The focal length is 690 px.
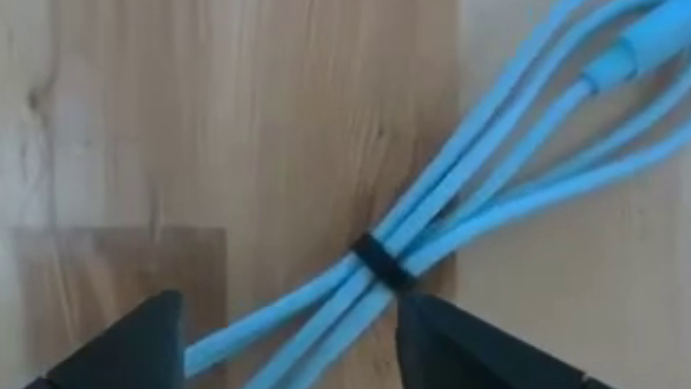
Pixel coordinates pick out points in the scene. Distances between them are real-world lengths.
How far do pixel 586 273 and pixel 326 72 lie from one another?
0.064 meters

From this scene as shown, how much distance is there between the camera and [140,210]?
0.125m

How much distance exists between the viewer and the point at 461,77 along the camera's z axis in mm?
137

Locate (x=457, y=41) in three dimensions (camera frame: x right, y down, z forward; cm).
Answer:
(2.1, -2.9, 13.7)

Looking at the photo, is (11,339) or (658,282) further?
(658,282)

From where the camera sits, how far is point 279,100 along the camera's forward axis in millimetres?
130

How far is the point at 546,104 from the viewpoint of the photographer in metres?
0.140

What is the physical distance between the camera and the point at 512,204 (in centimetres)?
13.6

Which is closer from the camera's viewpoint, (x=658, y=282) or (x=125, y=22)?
(x=125, y=22)

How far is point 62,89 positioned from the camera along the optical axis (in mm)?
122

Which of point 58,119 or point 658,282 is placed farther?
point 658,282

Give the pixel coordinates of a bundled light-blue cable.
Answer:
(482, 159)

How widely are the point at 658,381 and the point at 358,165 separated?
73mm

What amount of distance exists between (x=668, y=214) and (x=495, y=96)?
42mm

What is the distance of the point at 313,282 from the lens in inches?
5.08

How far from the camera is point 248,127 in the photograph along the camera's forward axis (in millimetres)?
129

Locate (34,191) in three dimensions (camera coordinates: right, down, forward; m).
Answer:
(-0.058, -0.001, 0.121)
